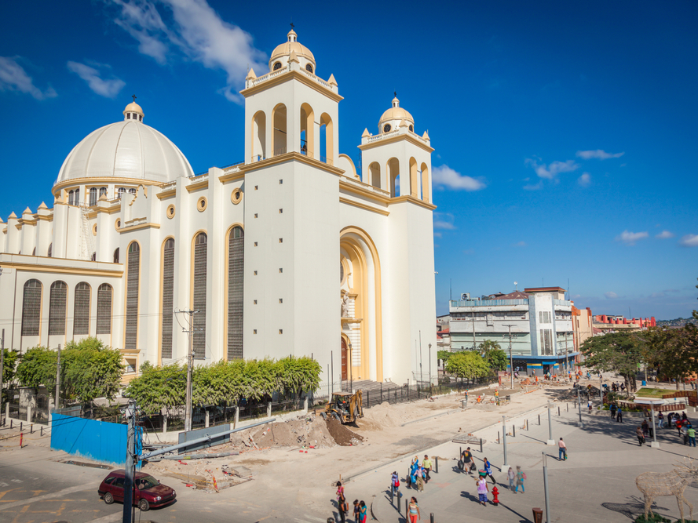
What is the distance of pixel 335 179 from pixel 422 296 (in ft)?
48.2

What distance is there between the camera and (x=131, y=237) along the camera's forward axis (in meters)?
46.4

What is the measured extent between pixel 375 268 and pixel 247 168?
48.8 feet

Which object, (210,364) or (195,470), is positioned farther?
(210,364)

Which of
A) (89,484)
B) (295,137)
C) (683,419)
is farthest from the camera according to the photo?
(295,137)

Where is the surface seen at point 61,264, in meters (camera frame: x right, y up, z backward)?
(-25.53, -0.27, -43.08)

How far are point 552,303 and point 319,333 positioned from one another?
4539 cm

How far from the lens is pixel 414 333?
146 feet

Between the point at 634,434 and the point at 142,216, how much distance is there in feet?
140

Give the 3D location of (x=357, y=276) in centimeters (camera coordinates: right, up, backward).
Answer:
(77, -137, -4538)

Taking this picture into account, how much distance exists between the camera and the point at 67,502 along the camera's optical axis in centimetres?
1718

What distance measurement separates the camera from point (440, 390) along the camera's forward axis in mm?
44376

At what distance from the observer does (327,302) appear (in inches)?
1432

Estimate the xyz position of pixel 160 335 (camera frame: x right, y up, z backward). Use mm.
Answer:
(-16566, -6478, -42861)

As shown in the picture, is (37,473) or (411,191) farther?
(411,191)

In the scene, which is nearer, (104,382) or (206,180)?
(104,382)

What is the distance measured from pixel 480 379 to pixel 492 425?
2262cm

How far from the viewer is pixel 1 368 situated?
98.5 ft

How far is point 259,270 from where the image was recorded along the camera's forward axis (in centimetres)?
3608

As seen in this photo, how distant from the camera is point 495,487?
56.2 feet

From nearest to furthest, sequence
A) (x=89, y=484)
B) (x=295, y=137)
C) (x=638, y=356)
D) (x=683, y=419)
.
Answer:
(x=89, y=484)
(x=683, y=419)
(x=295, y=137)
(x=638, y=356)

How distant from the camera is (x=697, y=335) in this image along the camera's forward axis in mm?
26420

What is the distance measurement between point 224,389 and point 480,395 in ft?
80.1
